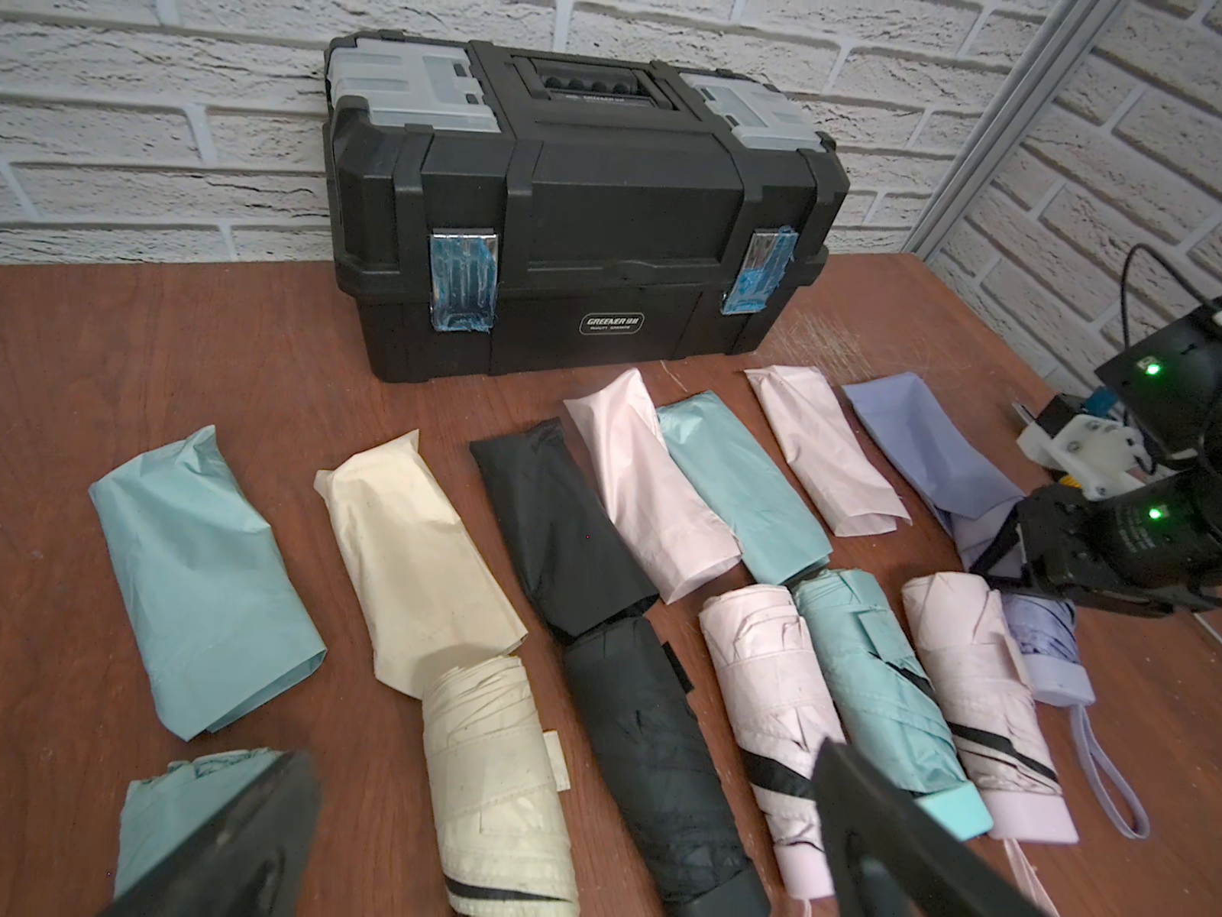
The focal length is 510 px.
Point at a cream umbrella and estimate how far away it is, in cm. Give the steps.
Location: (499, 785)
Endpoints: (432, 804), (556, 783)
Span in pixels = √((556 - 432)² + (804 - 783)²) = 126 px
Real span ≈ 6.1 cm
Depth = focal length · real span / span in pixels = 510 · 6.1 / 126 = 24.7 cm
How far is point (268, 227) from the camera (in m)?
0.520
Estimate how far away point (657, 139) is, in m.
0.383
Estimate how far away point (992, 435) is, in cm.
55.9
